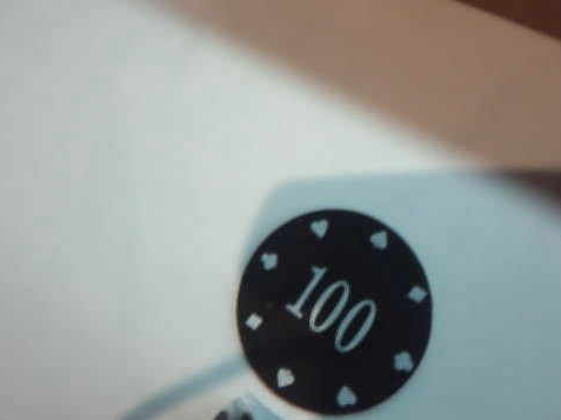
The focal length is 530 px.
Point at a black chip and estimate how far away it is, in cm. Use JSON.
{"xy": [333, 310], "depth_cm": 10.5}
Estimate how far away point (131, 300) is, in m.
0.119
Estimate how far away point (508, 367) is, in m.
0.095
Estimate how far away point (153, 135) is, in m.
0.126
